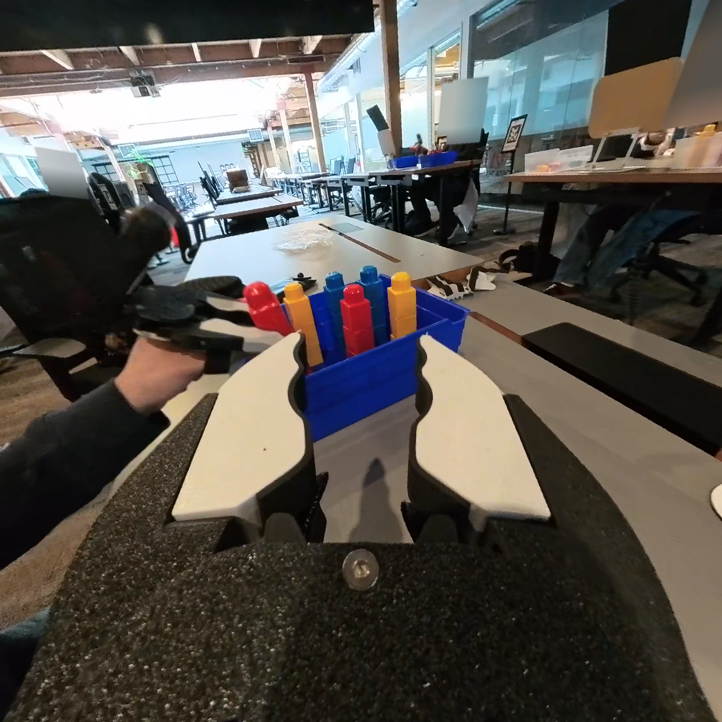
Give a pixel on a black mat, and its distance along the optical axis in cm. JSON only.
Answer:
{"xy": [625, 375], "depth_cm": 39.5}

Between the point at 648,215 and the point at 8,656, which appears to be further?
the point at 648,215

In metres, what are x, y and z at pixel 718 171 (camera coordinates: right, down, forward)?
(1.261, -0.668, 1.069)

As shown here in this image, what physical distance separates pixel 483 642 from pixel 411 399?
372mm

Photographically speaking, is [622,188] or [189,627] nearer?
[189,627]

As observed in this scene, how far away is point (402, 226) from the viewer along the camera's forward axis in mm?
4161

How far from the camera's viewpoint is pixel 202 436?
7.7 centimetres

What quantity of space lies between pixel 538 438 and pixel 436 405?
26 millimetres

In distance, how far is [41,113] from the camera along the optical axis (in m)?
4.852

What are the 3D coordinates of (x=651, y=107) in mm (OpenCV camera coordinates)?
(1231, -1073, 1282)

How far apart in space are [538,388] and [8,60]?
7.927 meters

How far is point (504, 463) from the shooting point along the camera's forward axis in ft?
0.230

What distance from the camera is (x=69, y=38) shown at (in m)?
3.316

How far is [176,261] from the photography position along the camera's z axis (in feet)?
14.556

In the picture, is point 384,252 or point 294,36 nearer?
point 384,252

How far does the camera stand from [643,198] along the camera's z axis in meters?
1.306

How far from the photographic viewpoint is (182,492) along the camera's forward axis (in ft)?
0.210

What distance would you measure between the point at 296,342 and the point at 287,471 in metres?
0.059
